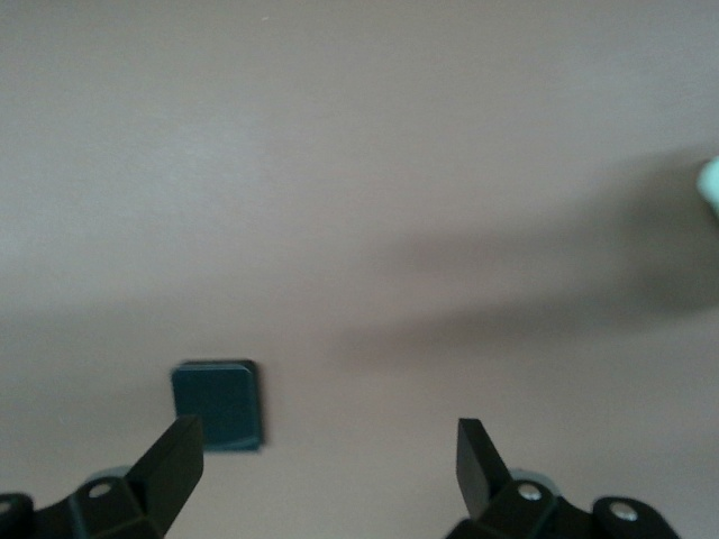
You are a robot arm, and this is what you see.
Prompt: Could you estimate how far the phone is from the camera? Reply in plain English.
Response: Approximately 37.9 cm.

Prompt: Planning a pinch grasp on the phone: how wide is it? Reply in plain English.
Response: 7.6 cm or so.

